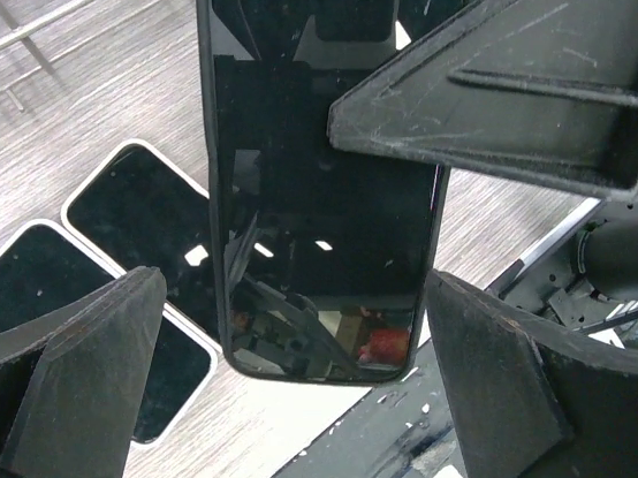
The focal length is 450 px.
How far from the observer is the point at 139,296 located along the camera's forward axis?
0.415ft

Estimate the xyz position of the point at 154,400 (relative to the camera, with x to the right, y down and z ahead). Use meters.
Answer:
(-0.103, 0.101, 0.281)

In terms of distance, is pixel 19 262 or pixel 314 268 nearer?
pixel 314 268

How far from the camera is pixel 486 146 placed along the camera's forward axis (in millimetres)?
124

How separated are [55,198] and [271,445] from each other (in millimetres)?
217

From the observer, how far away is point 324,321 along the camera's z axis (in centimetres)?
16.3

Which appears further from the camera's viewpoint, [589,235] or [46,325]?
[589,235]

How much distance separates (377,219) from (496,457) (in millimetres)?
74

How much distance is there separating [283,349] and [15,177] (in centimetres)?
22.9

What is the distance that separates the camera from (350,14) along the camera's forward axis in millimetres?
119

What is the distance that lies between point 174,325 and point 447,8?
0.241 m

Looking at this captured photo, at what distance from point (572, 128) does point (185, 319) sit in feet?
0.794

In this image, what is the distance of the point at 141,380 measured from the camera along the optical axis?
0.129 meters

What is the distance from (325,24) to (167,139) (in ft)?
0.708

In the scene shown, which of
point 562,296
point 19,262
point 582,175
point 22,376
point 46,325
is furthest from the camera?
point 562,296

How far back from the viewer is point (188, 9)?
0.319 metres

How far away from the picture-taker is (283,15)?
0.119 metres

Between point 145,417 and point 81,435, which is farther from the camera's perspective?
point 145,417

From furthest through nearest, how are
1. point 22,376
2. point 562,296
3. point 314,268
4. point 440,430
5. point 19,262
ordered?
point 562,296, point 440,430, point 19,262, point 314,268, point 22,376

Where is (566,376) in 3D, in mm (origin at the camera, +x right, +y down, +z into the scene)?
(40, 22, 75)

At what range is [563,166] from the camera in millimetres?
122

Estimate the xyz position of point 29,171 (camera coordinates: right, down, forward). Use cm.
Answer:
(-18.8, -4.4, 28.4)

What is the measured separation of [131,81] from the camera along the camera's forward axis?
1.001 feet
